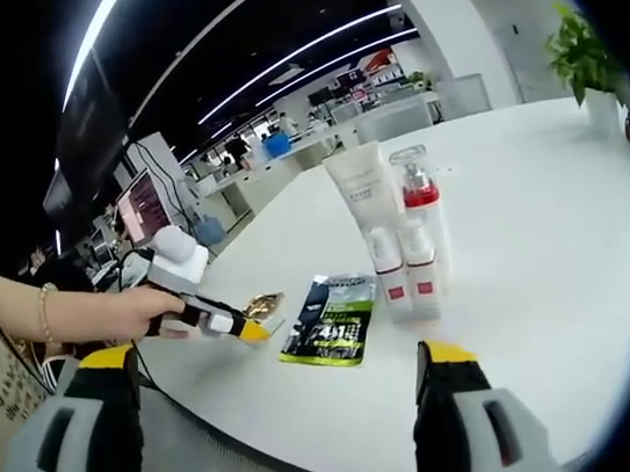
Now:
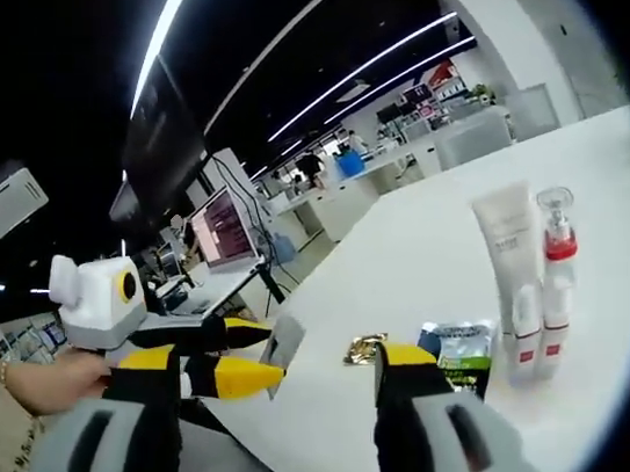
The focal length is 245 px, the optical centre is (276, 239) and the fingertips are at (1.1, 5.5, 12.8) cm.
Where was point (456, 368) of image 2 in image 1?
[341, 311]
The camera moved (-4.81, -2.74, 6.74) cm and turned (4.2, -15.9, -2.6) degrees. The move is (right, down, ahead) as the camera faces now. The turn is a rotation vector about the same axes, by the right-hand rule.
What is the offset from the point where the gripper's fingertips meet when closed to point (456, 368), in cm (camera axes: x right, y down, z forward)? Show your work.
Match in image 1: (341, 311)
Lens distortion: too large to triangulate
Depth ≈ 19.5 cm
Right of the camera ≈ 20.9 cm
Down from the camera ≈ 14.9 cm
From the fingertips = (right, down, depth) − fingertips = (20.9, 14.9, 19.5) − (1.1, 5.5, 12.8) = (19.8, 9.4, 6.7) cm
Between the fingers? no
